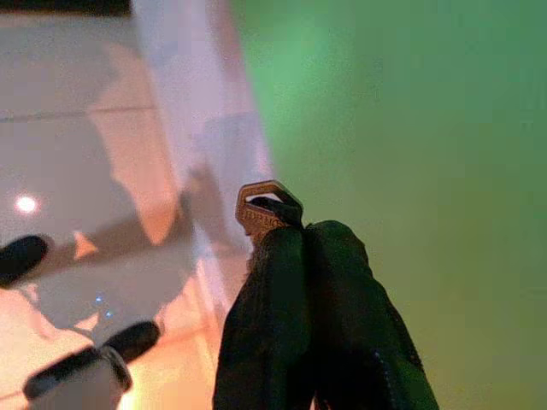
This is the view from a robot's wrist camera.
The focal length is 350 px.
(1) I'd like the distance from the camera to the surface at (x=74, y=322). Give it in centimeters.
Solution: About 59.2 centimeters from the camera.
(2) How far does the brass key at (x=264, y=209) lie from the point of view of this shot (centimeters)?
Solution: Somewhere near 9.9 centimeters.
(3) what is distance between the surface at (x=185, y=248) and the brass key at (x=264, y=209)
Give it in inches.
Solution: It's about 23.8 inches.
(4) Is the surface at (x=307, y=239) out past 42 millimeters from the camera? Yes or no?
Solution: Yes
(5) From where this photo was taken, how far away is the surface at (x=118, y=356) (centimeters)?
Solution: The depth is 48.0 centimeters.
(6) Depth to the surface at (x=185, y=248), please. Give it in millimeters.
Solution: I'd estimate 673 millimeters.
